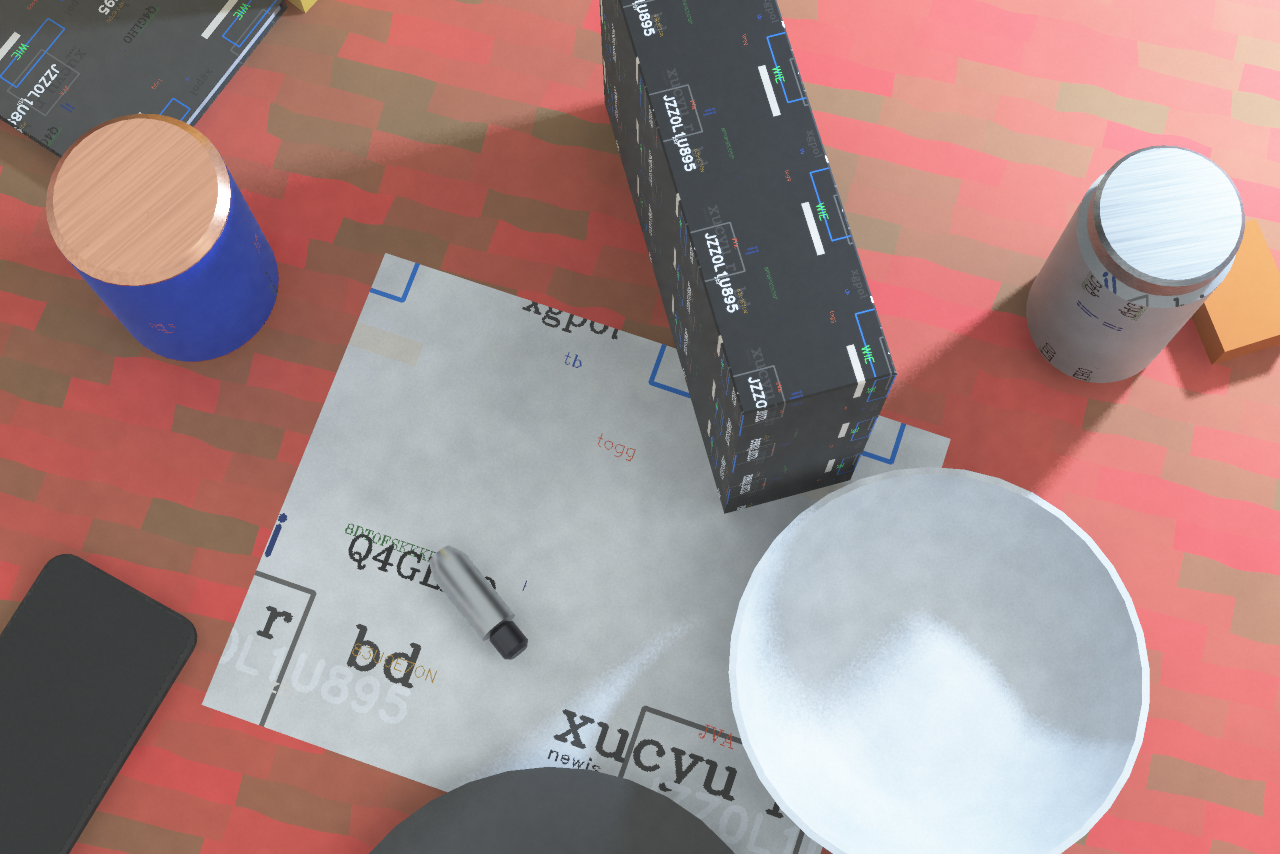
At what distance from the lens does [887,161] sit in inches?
34.17

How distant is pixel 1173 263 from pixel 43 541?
0.491 metres

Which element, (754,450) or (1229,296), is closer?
(754,450)

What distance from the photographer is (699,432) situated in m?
0.833

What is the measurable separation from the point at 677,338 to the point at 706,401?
5.9 cm

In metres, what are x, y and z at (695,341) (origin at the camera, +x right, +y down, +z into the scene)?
(0.022, -0.035, 0.756)

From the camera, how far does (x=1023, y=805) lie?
2.540ft

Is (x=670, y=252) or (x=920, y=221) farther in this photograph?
(x=920, y=221)

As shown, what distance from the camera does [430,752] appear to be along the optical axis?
0.797 m

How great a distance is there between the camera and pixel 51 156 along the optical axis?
87.0 cm

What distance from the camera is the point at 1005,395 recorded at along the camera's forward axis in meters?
0.838

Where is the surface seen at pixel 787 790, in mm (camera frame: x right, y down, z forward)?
(60, 147, 760)

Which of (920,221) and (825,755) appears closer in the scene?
(825,755)

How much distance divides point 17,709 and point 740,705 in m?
0.307

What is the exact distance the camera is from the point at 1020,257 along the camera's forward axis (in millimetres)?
855

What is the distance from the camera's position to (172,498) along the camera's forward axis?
0.827 m

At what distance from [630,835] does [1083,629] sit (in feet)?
0.685
